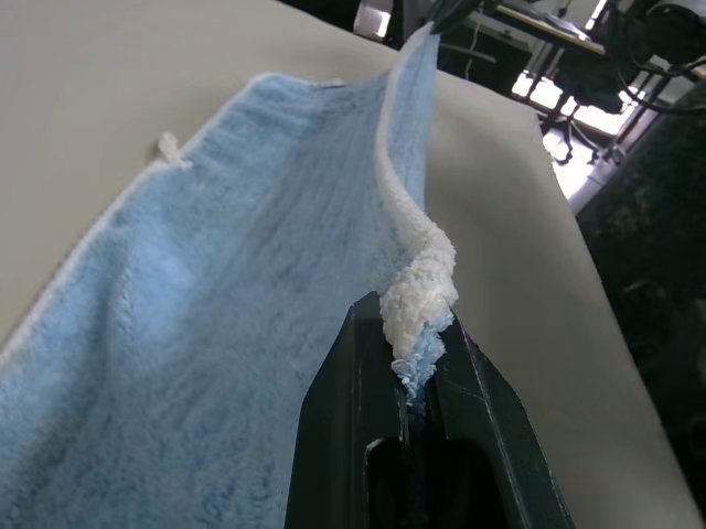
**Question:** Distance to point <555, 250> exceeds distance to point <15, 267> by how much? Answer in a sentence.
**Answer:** From the camera, point <555, 250> is more distant than point <15, 267> by 17.7cm.

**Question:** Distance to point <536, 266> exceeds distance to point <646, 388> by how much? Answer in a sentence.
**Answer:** From the camera, point <536, 266> is more distant than point <646, 388> by 5.8cm.

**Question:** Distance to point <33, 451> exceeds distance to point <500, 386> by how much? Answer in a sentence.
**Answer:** From the camera, point <33, 451> is more distant than point <500, 386> by 7.5cm.

